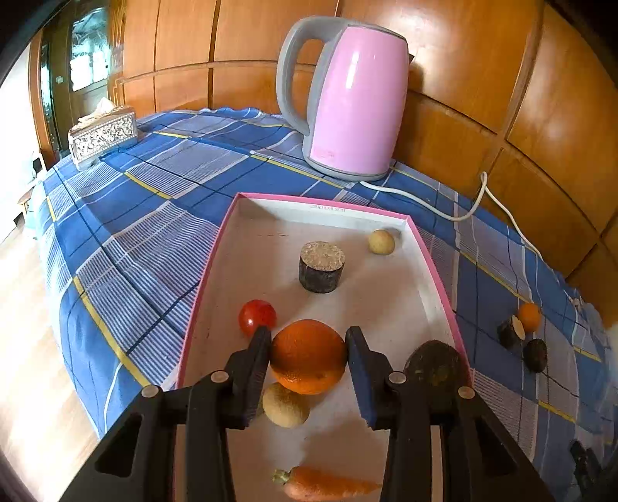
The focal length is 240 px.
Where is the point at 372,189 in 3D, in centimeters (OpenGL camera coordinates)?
(9.4, 11.4, -31.7)

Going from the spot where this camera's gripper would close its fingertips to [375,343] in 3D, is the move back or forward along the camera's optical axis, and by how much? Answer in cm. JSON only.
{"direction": "forward", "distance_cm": 3.5}

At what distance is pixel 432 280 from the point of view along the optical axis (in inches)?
7.34

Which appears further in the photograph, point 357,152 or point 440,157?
point 440,157

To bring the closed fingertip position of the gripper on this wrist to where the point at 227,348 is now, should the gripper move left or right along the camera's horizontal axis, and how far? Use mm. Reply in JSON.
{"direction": "left", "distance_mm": 53}

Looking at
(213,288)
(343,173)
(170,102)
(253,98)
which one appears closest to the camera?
(213,288)

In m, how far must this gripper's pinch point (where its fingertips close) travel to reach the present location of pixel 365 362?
0.051

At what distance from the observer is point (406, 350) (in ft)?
0.537

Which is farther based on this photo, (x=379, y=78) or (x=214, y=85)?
(x=214, y=85)

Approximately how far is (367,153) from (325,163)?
6.1cm

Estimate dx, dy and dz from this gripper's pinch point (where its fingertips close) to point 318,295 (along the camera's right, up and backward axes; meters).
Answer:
(0.010, 0.014, -0.056)

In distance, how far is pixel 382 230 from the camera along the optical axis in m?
0.222

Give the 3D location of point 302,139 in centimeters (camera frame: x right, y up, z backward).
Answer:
(-0.9, 24.7, -40.4)

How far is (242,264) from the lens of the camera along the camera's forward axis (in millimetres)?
194

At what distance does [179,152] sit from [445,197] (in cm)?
48.1

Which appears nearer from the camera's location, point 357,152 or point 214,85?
point 357,152

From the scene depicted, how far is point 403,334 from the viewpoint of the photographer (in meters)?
0.173

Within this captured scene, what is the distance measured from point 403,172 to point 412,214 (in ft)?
0.454

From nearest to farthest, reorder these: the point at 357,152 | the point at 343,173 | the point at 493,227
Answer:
the point at 357,152, the point at 343,173, the point at 493,227

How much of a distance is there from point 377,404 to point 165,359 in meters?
0.138

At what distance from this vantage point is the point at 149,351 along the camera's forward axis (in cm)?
13.4

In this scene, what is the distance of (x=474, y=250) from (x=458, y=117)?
267mm

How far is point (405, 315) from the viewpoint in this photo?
0.185 meters

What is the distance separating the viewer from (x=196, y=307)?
5.32 inches

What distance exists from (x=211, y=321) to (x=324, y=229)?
14.0cm

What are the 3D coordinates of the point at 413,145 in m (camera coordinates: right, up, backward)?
(0.216, 0.249, -0.398)

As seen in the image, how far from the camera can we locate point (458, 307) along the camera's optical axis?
0.675ft
